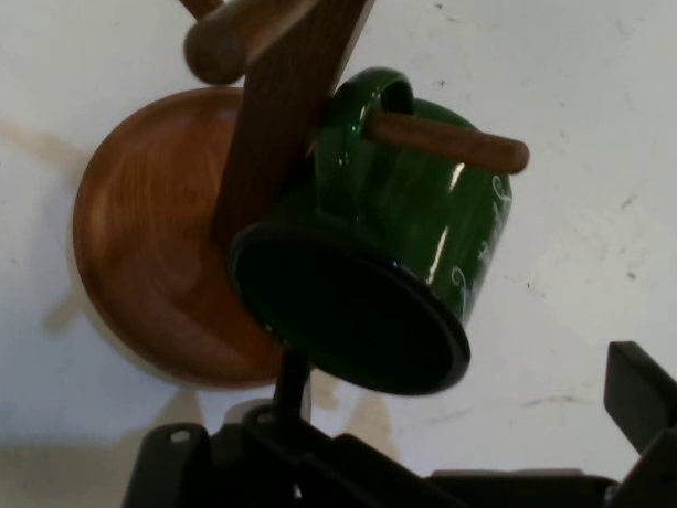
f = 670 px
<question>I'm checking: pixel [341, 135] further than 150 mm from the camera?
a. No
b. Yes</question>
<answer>b</answer>
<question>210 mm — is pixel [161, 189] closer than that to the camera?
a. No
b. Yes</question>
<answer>a</answer>
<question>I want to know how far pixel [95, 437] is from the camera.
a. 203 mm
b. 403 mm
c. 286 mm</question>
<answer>c</answer>
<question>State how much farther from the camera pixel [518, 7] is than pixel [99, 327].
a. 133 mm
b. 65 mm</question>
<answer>a</answer>
